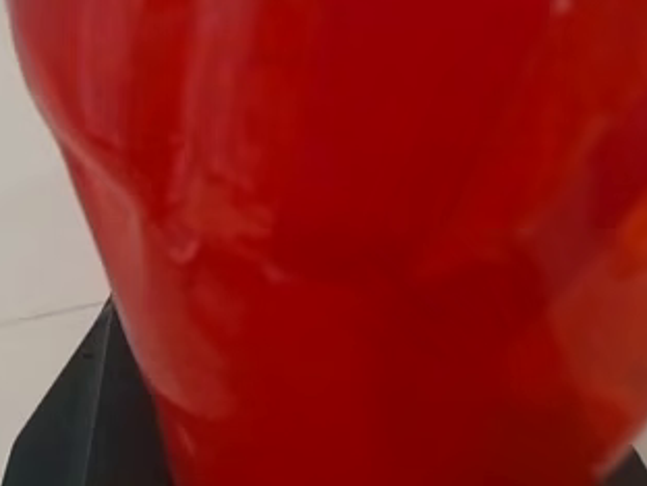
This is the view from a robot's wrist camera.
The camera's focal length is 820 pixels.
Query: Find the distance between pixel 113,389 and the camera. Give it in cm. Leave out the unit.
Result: 7
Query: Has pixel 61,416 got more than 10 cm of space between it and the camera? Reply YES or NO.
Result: NO
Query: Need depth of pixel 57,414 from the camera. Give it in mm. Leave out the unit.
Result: 68
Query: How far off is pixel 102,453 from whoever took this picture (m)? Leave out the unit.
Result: 0.06
